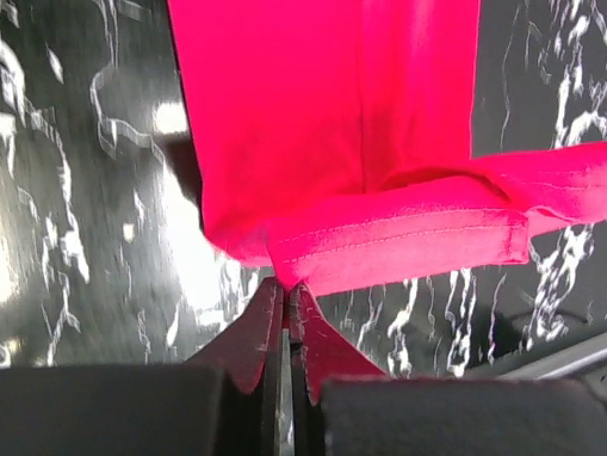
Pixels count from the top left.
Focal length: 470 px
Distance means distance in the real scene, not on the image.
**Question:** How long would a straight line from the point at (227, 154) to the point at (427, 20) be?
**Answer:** That's roughly 159 millimeters.

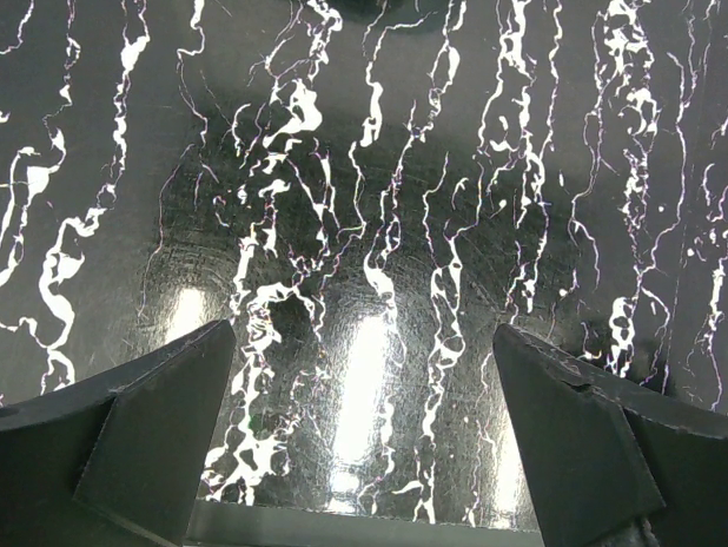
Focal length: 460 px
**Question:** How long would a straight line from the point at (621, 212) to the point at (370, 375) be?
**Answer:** That's roughly 260 millimeters.

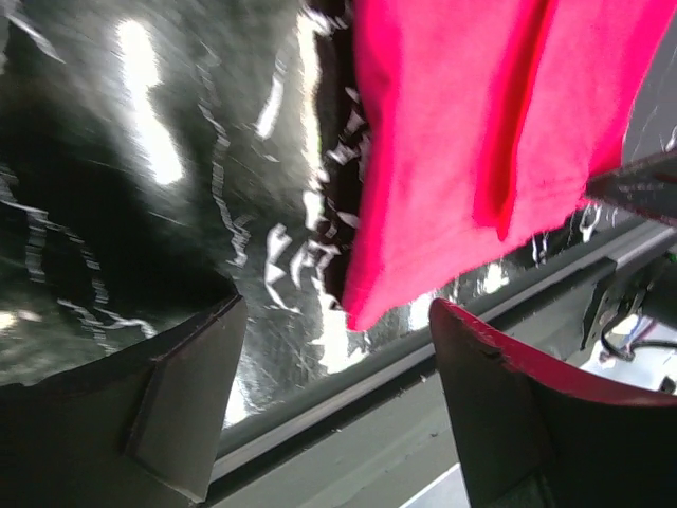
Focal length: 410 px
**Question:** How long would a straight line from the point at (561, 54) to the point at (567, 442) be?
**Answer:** That's roughly 184 millimeters.

